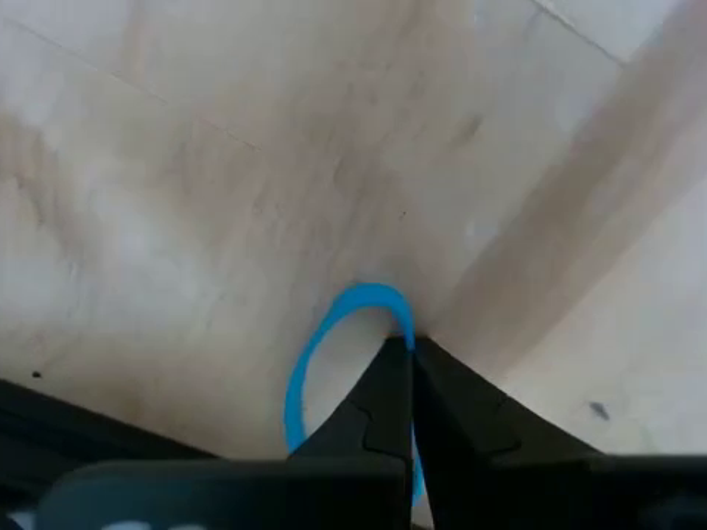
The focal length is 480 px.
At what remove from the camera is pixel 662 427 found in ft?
0.419

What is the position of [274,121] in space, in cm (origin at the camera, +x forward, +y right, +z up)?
(8.4, -1.4, 2.5)

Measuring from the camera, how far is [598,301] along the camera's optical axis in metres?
0.105

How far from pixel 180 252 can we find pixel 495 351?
74 mm

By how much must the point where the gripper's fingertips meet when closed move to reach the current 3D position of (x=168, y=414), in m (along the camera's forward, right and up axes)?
(0.011, -0.058, -0.017)

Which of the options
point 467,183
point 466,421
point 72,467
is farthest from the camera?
point 72,467

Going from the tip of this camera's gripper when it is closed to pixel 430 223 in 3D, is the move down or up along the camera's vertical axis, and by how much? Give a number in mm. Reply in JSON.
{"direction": "up", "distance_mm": 28}

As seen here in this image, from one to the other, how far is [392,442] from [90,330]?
78 millimetres

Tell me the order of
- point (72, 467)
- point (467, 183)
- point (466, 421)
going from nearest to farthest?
point (466, 421) → point (467, 183) → point (72, 467)

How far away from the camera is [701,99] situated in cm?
8.4

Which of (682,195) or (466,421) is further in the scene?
(682,195)

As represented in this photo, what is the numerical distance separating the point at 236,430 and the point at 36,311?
5.5 centimetres

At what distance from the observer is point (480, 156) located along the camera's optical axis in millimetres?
88

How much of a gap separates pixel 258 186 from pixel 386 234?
0.087ft

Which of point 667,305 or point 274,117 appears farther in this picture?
point 667,305

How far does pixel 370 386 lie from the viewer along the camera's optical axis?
0.260ft

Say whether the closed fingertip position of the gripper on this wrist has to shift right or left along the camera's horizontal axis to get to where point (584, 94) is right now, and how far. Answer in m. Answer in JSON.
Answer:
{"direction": "right", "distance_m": 0.029}

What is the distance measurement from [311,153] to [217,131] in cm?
1.7

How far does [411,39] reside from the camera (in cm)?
7.8

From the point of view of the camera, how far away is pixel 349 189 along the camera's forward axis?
0.091 metres

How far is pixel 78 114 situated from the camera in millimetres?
83

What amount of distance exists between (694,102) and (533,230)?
0.035 m

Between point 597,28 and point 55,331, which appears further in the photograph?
point 55,331

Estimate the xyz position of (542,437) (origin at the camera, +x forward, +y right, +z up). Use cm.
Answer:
(6.1, 2.5, -2.2)

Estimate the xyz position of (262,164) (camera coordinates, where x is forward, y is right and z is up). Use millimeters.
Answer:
(88, -17, 19)

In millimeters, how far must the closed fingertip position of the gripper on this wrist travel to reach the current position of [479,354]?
18

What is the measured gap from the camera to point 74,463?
0.112 m
